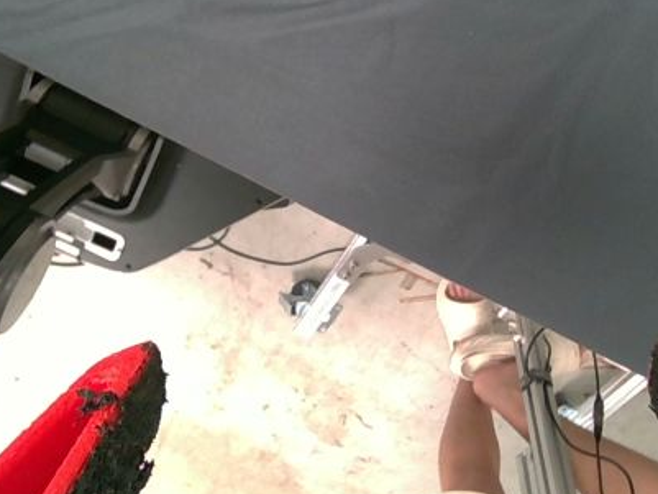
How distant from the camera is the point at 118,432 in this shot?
0.270 ft

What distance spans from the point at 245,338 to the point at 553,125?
140.8cm

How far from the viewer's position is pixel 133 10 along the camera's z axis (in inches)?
10.01

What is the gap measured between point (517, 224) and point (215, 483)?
1.831 meters

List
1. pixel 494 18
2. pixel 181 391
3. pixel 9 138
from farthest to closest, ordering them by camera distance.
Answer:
1. pixel 181 391
2. pixel 9 138
3. pixel 494 18

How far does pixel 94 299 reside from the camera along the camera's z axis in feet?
5.133

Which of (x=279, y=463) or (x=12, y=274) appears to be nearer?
(x=12, y=274)

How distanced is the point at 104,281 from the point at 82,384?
5.042 feet

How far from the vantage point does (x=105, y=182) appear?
859 millimetres

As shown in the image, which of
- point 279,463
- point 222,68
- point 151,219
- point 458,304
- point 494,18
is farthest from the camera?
point 279,463

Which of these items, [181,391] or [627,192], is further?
[181,391]

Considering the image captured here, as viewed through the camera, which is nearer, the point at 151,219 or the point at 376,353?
the point at 151,219

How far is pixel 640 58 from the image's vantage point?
24.7 centimetres

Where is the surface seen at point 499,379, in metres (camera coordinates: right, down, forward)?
(0.316, 0.244, 1.178)

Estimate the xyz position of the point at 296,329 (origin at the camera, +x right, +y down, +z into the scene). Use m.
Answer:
(-0.073, 0.183, 1.453)

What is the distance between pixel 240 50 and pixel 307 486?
1.838 meters

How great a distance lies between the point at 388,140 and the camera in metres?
0.277

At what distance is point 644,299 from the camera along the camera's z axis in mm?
310

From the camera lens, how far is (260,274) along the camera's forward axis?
150.1 cm

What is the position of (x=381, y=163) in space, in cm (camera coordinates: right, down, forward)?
(2.4, -3.8, 28.3)

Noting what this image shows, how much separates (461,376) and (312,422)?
629 millimetres

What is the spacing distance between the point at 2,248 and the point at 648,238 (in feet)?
1.590

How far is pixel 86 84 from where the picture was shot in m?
0.274
